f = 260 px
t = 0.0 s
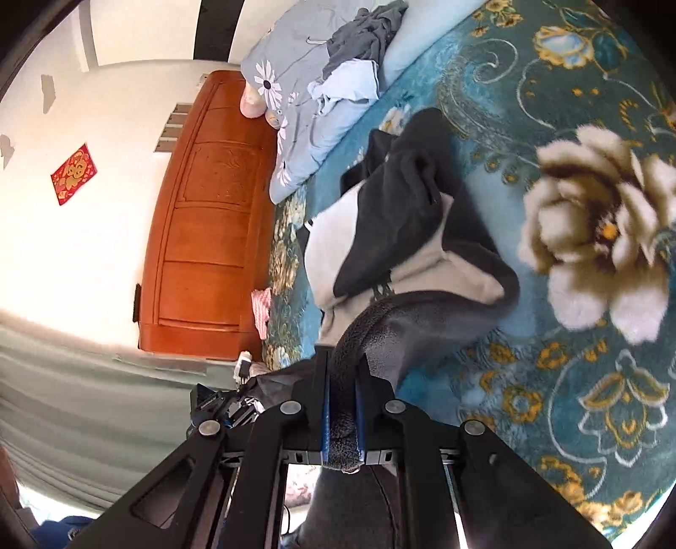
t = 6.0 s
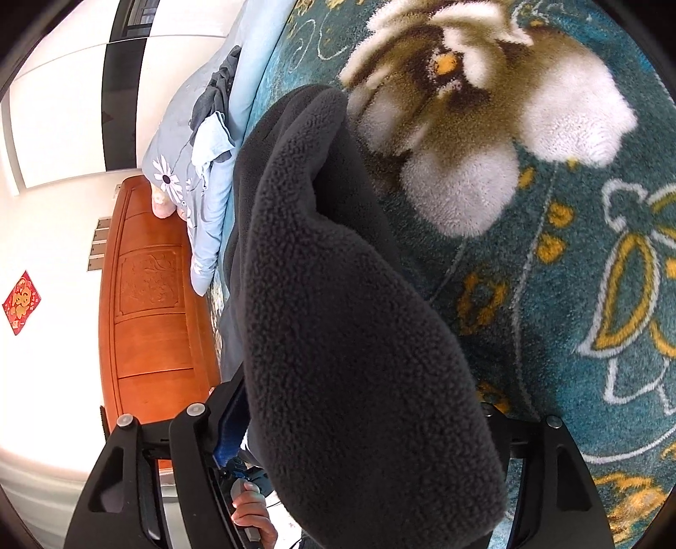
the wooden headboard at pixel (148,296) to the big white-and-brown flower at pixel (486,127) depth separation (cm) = 93.4
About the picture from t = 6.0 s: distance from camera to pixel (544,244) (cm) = 6.1
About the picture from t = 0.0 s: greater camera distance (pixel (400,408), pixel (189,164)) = pixel (189,164)
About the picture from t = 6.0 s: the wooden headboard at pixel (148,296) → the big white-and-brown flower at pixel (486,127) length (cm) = 134.3
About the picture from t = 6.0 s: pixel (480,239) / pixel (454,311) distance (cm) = 3.1
